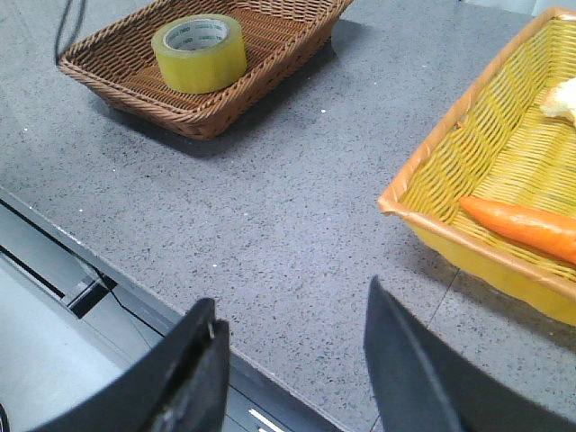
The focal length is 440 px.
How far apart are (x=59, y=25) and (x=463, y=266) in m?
0.74

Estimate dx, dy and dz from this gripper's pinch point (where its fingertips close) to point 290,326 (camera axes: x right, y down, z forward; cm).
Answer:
(0.1, 6.2, 23.0)

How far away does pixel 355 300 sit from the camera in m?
0.36

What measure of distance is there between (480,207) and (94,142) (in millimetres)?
422

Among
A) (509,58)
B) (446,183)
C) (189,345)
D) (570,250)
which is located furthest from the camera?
(509,58)

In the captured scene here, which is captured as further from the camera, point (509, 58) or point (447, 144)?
point (509, 58)

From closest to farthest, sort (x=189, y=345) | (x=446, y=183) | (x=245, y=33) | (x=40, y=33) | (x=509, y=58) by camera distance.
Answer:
1. (x=189, y=345)
2. (x=446, y=183)
3. (x=509, y=58)
4. (x=245, y=33)
5. (x=40, y=33)

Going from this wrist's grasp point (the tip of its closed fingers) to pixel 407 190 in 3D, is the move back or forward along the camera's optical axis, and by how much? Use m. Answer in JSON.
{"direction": "forward", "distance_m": 0.217}

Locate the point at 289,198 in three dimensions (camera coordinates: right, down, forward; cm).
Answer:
(0.4, -0.7, 43.8)

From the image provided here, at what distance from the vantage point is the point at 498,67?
0.45 m

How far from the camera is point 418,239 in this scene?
39.2cm

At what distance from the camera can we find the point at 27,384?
1.22 m

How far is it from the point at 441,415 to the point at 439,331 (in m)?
0.29

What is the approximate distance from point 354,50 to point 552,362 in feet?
1.48

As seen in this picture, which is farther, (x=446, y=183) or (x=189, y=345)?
(x=446, y=183)

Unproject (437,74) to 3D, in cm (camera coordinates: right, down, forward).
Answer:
(19.2, -16.5, 56.1)

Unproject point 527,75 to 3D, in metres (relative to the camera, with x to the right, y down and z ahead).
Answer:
(0.260, -0.139, 0.478)

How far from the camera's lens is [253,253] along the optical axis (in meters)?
0.40

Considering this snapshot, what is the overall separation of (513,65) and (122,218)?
1.396ft

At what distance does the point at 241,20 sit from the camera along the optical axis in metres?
0.68

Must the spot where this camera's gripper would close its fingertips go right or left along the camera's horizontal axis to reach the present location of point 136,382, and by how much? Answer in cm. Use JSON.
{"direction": "left", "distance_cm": 2.8}

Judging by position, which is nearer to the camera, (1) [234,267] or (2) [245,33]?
(1) [234,267]

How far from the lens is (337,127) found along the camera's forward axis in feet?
1.67

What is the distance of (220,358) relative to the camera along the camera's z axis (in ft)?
0.34

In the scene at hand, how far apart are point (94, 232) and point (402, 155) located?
0.32m

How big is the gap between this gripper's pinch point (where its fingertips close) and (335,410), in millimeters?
217

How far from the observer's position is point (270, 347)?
13.23 inches
